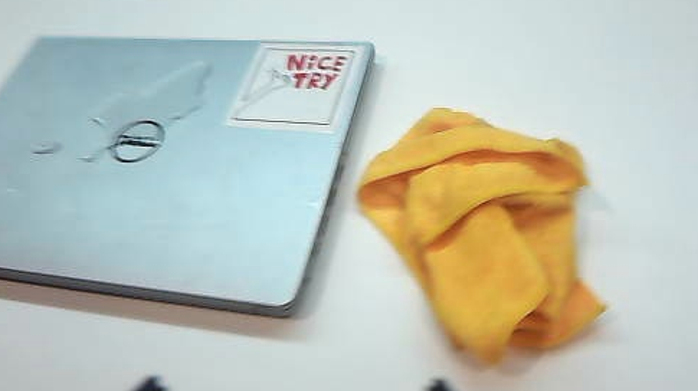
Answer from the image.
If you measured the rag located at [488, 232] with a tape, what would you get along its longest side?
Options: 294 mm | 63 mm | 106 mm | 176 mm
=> 176 mm
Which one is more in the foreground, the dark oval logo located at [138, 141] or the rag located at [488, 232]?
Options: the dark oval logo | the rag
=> the rag
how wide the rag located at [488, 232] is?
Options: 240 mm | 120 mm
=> 120 mm
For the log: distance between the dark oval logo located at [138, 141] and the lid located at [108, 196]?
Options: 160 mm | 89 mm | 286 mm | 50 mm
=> 50 mm
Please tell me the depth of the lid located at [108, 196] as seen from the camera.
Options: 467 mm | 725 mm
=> 467 mm
